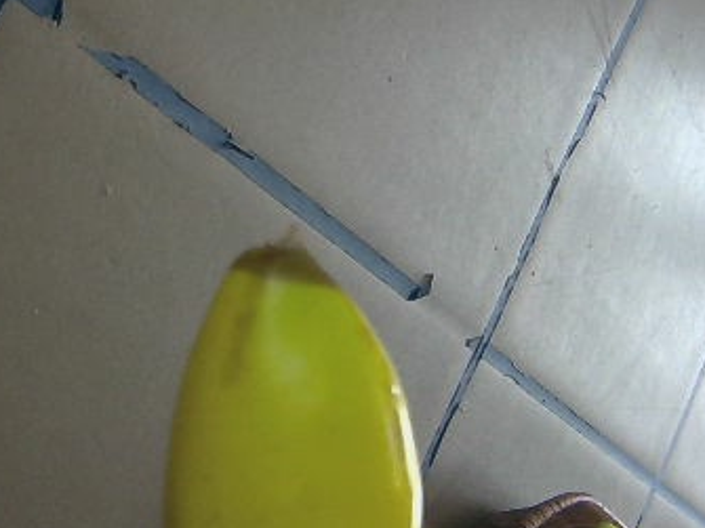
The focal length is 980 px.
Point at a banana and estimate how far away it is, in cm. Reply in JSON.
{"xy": [293, 499], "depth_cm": 15.1}
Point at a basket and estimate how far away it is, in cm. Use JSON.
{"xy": [565, 524], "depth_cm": 61.2}
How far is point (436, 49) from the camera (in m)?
0.482
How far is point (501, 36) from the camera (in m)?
0.520
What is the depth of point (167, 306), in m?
0.392
